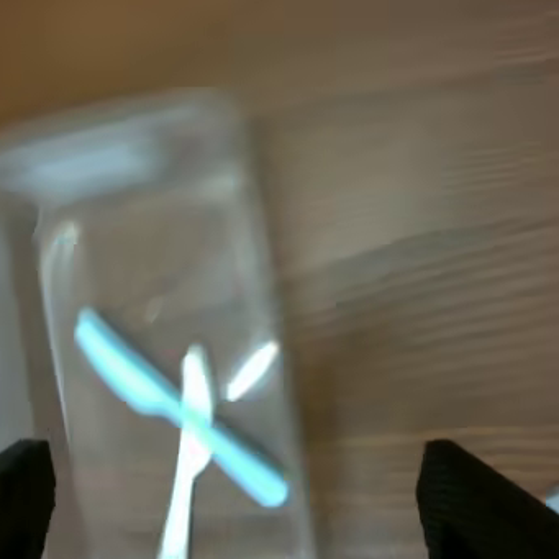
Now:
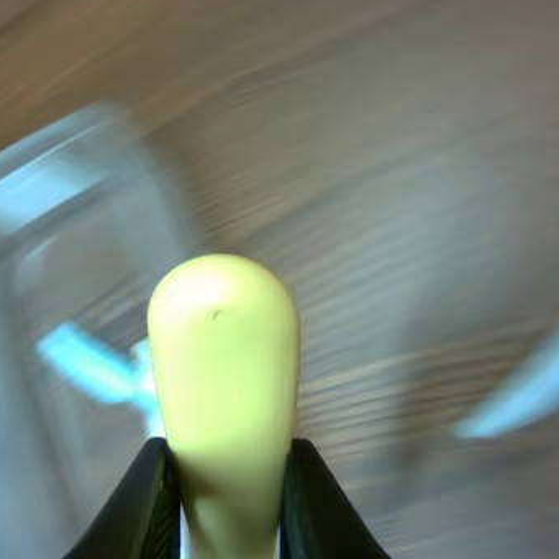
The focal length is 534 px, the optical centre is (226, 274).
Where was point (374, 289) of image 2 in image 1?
[463, 352]
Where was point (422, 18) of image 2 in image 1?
out of view
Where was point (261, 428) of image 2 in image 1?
moved
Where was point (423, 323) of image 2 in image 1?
[507, 400]
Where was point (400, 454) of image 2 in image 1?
hidden
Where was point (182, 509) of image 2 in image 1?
on the gripper
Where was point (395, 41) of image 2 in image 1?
[552, 91]
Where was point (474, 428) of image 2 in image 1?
hidden
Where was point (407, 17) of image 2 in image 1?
out of view
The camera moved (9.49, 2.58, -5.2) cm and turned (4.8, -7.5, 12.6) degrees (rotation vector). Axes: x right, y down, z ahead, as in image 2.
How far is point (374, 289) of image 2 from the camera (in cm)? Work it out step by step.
In image 1: (463, 352)
Lens distortion: small
With the camera's turn undone = (463, 352) rotated by (-4.8, 7.5, -12.6) degrees = (573, 339)
Shift in x = 573 - 374 = 199 px
Pixels from centre = 573 - 226 = 347 px
Depth = (focal length · move right - pixels from centre · move ahead) / shift = (534 · 9.49 - 347 · (-5.2)) / 199 = (5067.66 - (-1804.4)) / 199 = 6872.06 / 199 = 34.5 cm
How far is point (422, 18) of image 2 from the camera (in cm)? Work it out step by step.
In image 1: out of view, so can't triangulate
Depth ≈ 33.9 cm
